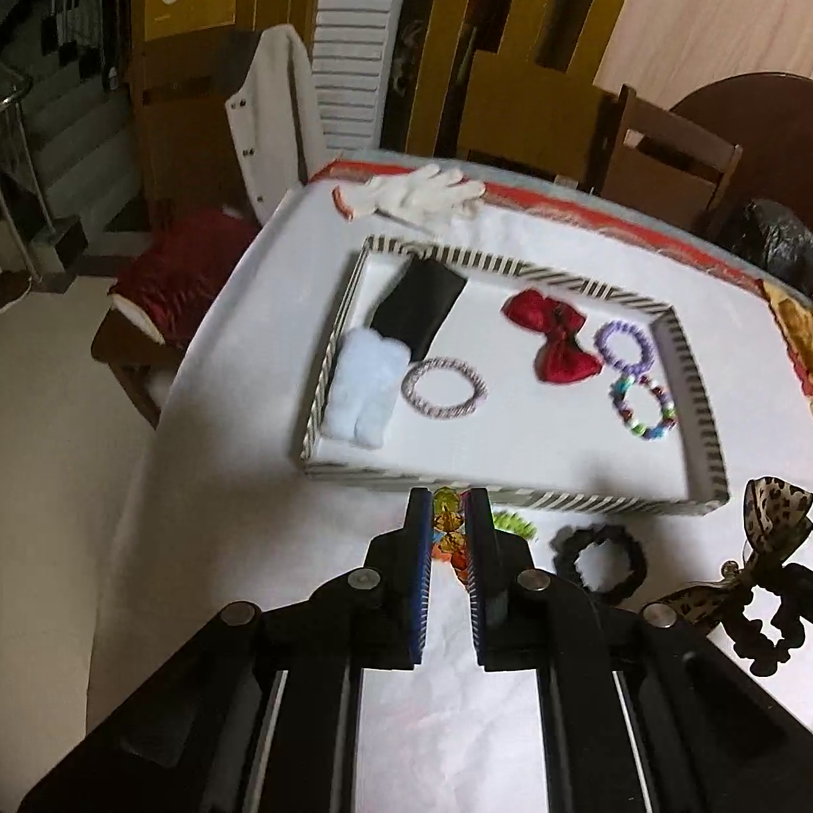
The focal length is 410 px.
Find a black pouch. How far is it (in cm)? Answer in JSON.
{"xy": [411, 314], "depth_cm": 31.9}
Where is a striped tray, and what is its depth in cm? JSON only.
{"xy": [677, 472], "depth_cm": 32.1}
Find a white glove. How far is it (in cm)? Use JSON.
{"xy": [423, 197], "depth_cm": 45.8}
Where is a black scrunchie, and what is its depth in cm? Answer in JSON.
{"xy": [581, 538], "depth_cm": 26.5}
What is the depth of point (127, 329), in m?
0.66
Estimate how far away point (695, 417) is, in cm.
33.7
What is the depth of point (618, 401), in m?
0.34
